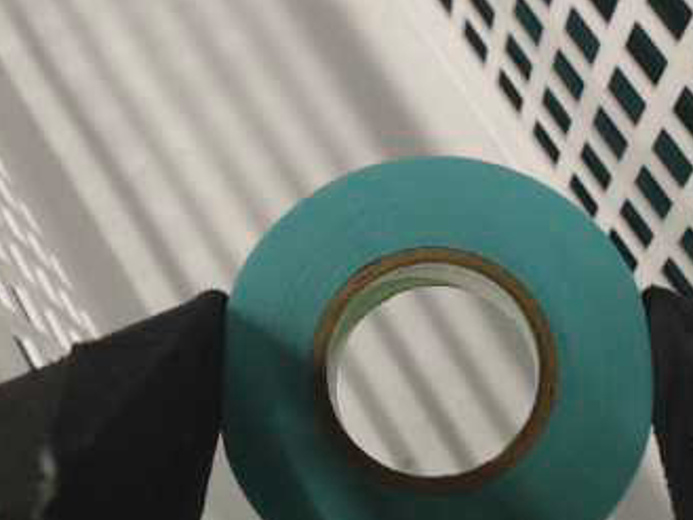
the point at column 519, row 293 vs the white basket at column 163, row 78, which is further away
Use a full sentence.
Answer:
In this photo, of the point at column 519, row 293 and the white basket at column 163, row 78, the more distant one is the white basket at column 163, row 78.
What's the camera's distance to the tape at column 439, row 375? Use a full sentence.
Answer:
The camera depth at the tape at column 439, row 375 is 0.316 m.
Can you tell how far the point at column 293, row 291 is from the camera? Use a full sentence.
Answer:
From the lens, the point at column 293, row 291 is about 0.153 m away.
